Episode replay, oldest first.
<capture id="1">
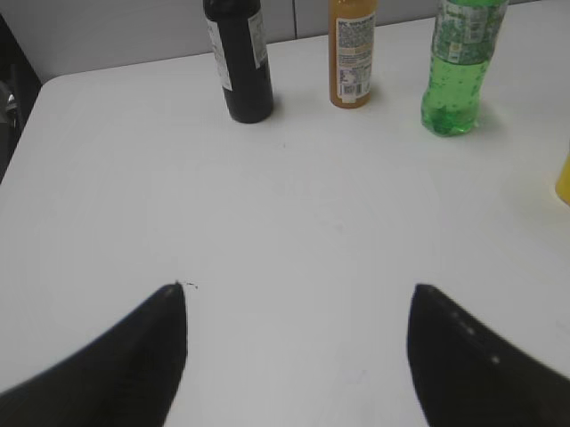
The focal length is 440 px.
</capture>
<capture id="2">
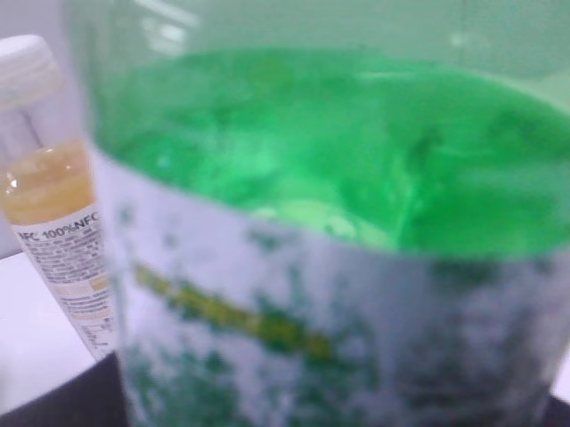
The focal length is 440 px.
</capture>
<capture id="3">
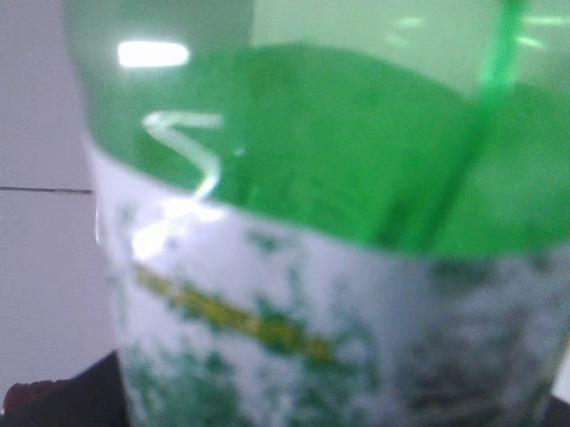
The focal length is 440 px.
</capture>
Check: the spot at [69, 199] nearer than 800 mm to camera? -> yep
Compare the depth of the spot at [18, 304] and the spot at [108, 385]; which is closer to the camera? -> spot at [108, 385]
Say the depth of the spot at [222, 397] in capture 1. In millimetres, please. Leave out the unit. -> 339
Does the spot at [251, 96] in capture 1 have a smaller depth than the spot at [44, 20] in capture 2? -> nope
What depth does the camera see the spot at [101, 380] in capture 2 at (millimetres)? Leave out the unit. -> 73
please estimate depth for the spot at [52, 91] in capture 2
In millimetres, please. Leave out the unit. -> 169
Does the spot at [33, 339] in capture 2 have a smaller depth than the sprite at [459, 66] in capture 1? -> yep
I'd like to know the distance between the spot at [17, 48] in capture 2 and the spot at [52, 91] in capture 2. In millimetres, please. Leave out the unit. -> 18
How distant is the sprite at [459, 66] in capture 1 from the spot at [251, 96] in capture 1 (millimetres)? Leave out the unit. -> 231
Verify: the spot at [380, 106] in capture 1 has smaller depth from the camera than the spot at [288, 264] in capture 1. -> nope
